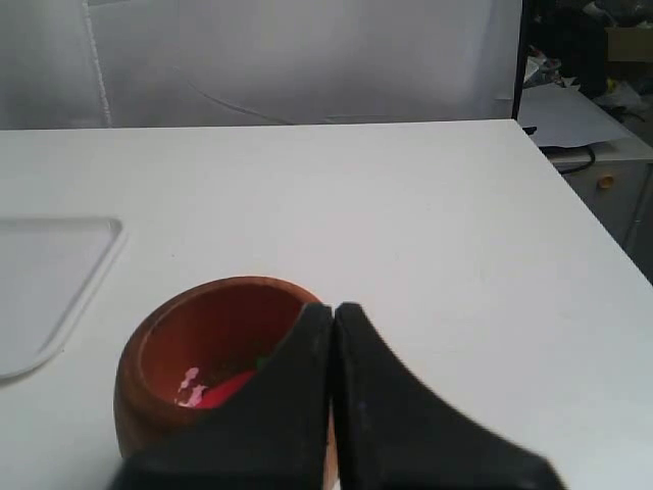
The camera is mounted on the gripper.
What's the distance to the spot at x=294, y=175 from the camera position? 58.2 cm
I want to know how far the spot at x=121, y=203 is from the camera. 53.0 cm
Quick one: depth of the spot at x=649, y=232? 102.9 cm
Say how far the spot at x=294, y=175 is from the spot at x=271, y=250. 14.8 cm
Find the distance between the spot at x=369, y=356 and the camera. 9.1 cm
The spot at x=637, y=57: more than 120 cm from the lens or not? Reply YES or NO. YES
